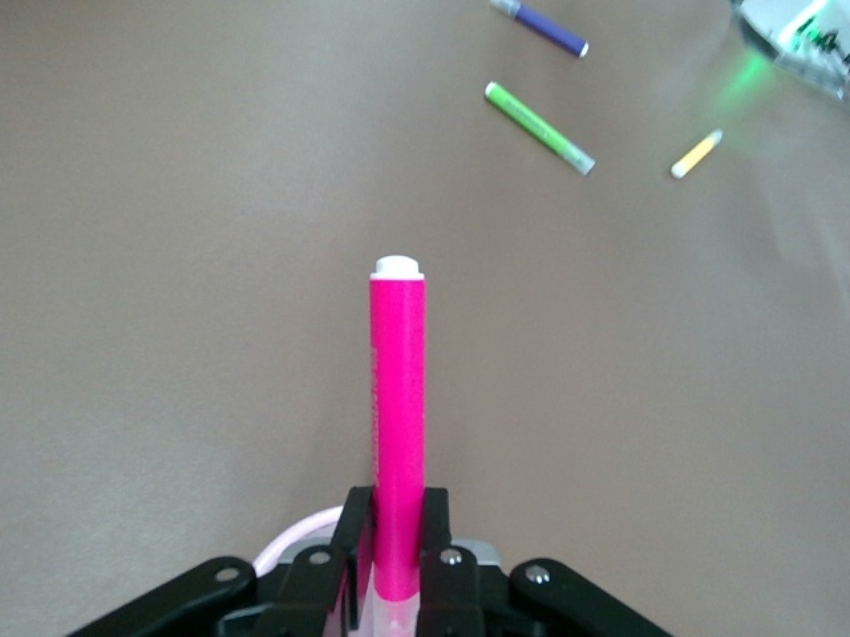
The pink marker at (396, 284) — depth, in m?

0.128 m

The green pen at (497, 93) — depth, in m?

0.499 m

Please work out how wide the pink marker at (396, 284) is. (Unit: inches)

0.5 in

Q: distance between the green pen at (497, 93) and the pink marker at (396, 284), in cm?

43.5 cm

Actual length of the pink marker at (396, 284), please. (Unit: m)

0.095 m

